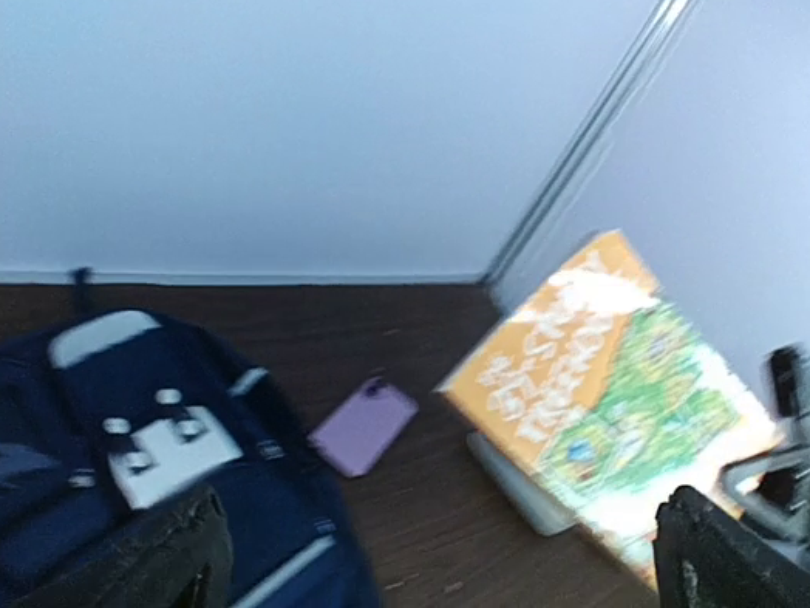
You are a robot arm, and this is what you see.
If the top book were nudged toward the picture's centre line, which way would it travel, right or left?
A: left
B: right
A
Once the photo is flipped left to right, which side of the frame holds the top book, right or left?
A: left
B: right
A
